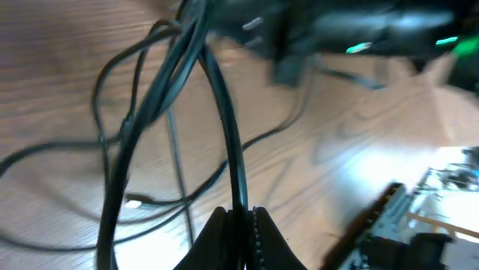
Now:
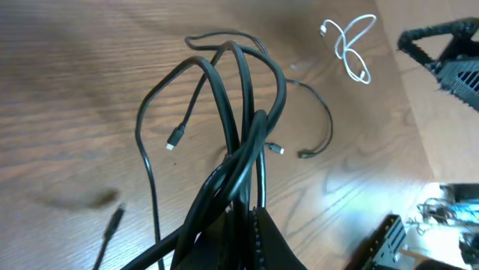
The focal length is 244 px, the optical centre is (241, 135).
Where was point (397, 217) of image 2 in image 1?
[400, 185]
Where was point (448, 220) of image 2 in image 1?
[470, 185]
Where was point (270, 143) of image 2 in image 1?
hidden
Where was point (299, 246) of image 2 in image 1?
[283, 220]
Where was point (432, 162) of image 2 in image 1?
[447, 125]
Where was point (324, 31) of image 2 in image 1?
out of view
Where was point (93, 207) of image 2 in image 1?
[33, 188]
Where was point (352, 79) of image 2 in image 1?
hidden
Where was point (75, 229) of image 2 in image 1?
[13, 213]
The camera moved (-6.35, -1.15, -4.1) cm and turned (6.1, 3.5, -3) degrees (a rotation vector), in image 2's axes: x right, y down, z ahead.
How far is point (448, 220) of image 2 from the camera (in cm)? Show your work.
In image 1: (470, 185)
Lens distortion: small
With the camera's turn undone = (470, 185) rotated by (-6.1, -3.5, 3) degrees = (446, 221)
Parallax in x = 446 - 448 = -2 px, too small to triangulate
Depth: about 292.4 cm
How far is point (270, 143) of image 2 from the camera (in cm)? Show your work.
In image 1: hidden, so can't triangulate
Depth: about 42.0 cm
